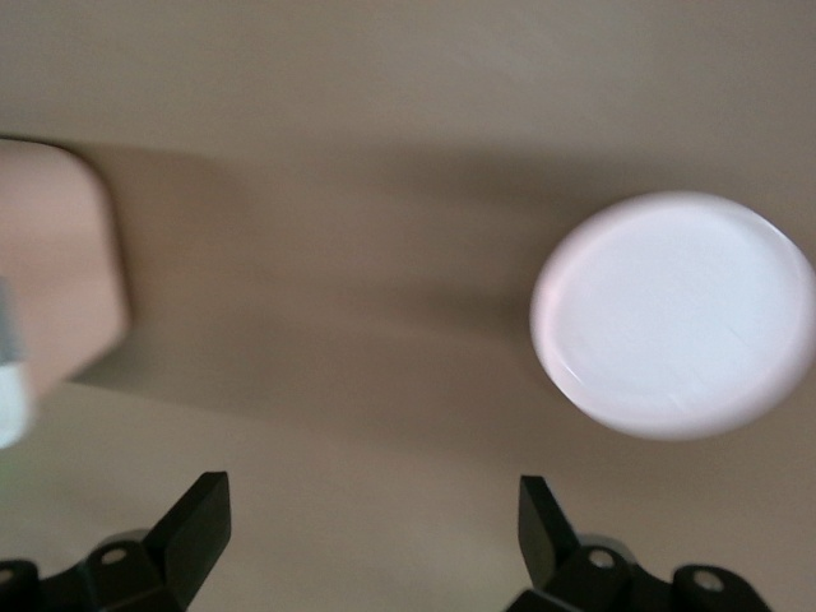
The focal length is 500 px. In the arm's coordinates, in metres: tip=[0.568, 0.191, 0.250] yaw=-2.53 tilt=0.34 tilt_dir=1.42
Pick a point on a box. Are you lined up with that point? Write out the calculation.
Box: at (51, 274)
Going straight down, the gripper lands at: (469, 272)
Offset right in the image ~ -0.307 m
Offset up in the image ~ 0.009 m
Image right, in the arm's axes = (cos(yaw), sin(yaw)) = (cos(-2.53), sin(-2.53)) = (-0.819, -0.574)
Image up, in the arm's axes = (-sin(yaw), cos(yaw)) = (0.574, -0.819)
Move = offset right * image right + offset up * image up = -0.307 * (-0.819, -0.574) + 0.009 * (0.574, -0.819) = (0.257, 0.169) m
Target = tip + move = (0.568, 0.191) + (0.257, 0.169) = (0.825, 0.360) m
Length of the move = sqrt(0.257**2 + 0.169**2) = 0.308 m
Lined up (within 0.02 m)? 0.308 >= 0.02, so no
